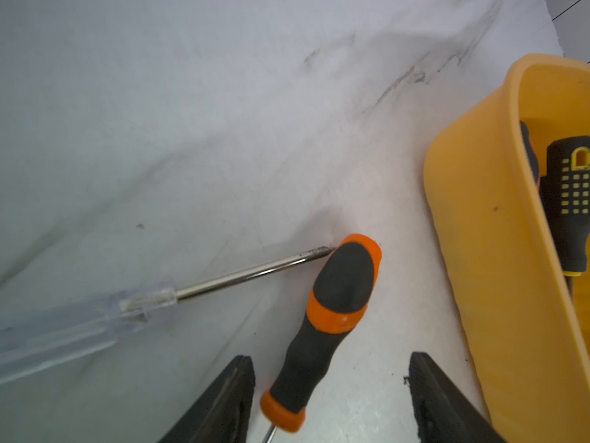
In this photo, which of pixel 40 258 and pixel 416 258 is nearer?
pixel 40 258

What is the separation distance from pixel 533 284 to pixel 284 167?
123 millimetres

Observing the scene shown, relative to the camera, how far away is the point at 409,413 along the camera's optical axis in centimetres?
12.6

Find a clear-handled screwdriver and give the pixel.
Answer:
(73, 329)

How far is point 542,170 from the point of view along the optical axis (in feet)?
0.544

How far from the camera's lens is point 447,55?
0.188 m

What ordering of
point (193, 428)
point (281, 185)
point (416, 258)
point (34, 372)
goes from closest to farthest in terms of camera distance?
point (193, 428) → point (34, 372) → point (281, 185) → point (416, 258)

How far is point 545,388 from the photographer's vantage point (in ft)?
0.336

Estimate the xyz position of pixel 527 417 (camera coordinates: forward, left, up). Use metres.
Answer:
(0.115, -0.120, -0.095)

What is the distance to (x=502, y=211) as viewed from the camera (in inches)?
4.14

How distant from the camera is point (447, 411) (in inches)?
2.39

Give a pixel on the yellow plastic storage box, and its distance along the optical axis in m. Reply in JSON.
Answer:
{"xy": [475, 230], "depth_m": 0.121}

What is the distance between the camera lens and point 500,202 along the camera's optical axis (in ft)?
0.344

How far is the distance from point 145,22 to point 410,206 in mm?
156

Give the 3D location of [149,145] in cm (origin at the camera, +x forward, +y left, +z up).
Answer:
(10.6, 5.7, 2.8)

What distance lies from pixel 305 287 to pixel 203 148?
0.074 meters

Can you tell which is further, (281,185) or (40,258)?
(281,185)

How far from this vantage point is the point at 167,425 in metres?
0.093

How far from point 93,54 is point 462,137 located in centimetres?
16.8

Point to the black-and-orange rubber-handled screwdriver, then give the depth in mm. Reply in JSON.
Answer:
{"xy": [326, 318], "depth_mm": 97}
